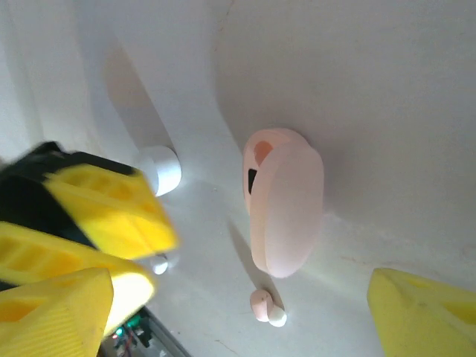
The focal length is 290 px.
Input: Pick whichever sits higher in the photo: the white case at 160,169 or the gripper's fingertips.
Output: The white case at 160,169
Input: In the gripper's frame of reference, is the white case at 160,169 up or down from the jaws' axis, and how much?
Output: 2.2cm down
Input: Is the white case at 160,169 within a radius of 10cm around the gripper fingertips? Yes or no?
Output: No
